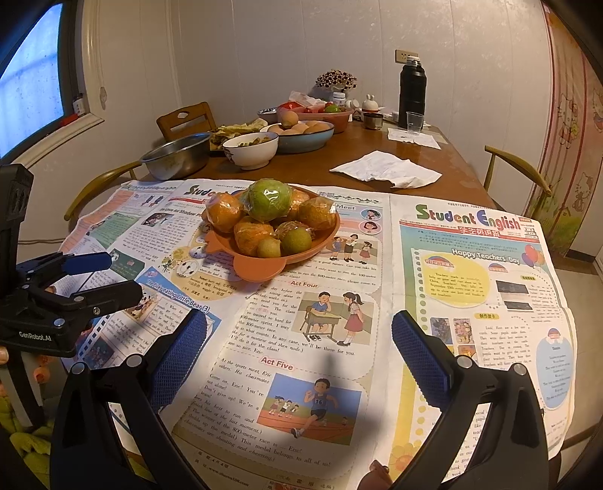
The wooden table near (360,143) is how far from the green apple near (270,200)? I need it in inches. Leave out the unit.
17.4
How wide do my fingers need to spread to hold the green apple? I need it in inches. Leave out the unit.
1.8
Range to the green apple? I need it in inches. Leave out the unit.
8.5
